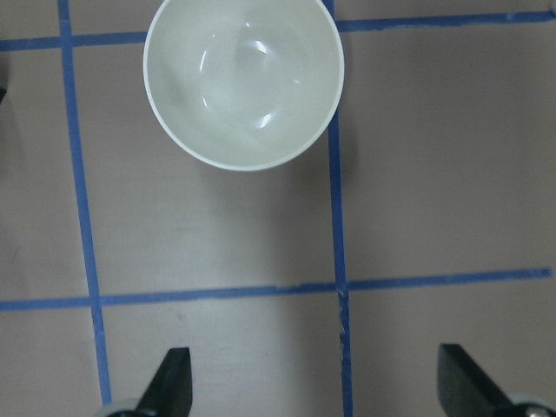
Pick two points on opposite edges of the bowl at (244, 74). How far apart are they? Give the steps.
Actual span ≈ 15.1 cm
Opposite edges: (145, 85), (341, 85)
Span in pixels = 341 - 145 = 196 px
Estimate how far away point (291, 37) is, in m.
0.356
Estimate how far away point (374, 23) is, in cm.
36.7
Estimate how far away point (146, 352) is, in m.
0.401
